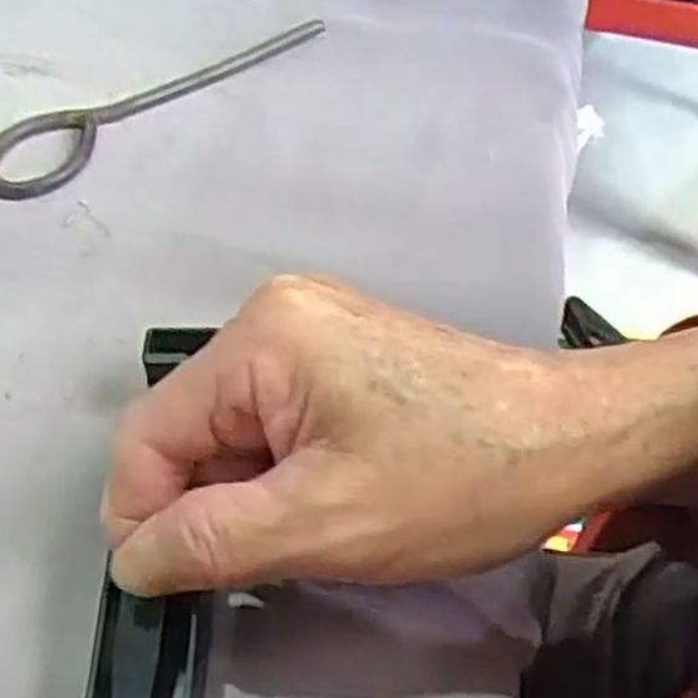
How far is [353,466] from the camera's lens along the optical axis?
7.86 inches

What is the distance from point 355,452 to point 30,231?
8.21 inches

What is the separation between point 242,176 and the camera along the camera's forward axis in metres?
0.38

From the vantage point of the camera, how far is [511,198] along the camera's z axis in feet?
1.28

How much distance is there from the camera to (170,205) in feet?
1.19

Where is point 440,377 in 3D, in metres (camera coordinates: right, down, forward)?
(0.020, 0.006, 0.205)

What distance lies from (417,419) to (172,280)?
16.1cm

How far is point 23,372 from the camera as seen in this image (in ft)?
1.01

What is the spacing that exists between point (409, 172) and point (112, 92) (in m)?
0.14

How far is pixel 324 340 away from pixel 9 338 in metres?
0.16

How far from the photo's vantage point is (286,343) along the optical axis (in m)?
0.20

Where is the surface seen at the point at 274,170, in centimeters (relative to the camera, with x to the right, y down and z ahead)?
(-3.1, -7.3, 38.4)

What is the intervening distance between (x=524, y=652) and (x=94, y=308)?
18.0cm

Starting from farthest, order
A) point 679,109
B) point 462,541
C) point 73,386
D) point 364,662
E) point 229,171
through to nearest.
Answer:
point 679,109 → point 229,171 → point 73,386 → point 364,662 → point 462,541

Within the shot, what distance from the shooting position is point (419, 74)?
428mm

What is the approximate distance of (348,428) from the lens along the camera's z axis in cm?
20.1

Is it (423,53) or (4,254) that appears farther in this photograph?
(423,53)

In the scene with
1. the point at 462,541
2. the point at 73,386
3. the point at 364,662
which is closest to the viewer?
the point at 462,541

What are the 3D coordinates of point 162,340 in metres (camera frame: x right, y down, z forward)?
(-0.056, -0.002, 0.281)

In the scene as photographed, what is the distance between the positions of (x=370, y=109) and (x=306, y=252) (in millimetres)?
93

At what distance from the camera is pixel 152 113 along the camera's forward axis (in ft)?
1.31

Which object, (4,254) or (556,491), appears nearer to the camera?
(556,491)

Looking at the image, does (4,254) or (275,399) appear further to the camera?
(4,254)
